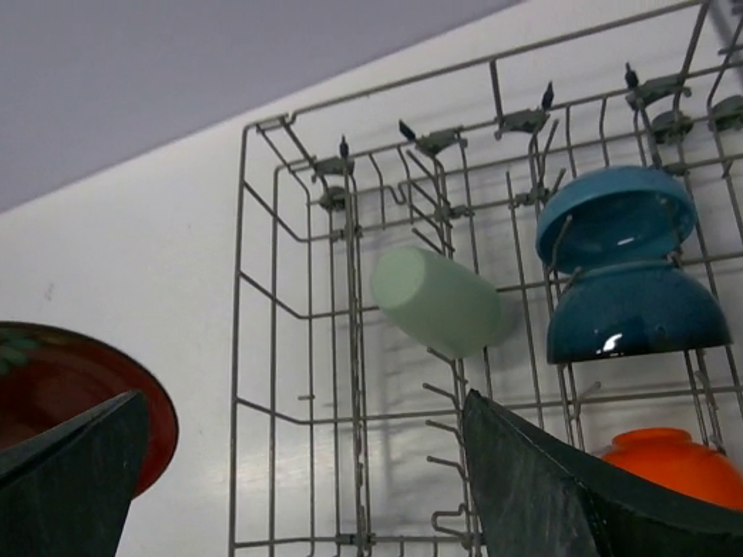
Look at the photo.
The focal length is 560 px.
(1) What's the spatial distance between the rack at (359, 549) and the pale green cup at (444, 306)? Reply in plain English.
Solution: The rack at (359, 549) and the pale green cup at (444, 306) sit about 8.9 inches from each other.
(2) Set the gripper width for the pale green cup: how wide is it? Reply in plain English.
Solution: In reality, the pale green cup is 2.7 inches wide.
(3) Which is further off, the rack or the blue bowl at (641, 306)? Reply in plain English.
Solution: Out of the rack and the blue bowl at (641, 306), the one further from the camera is the rack.
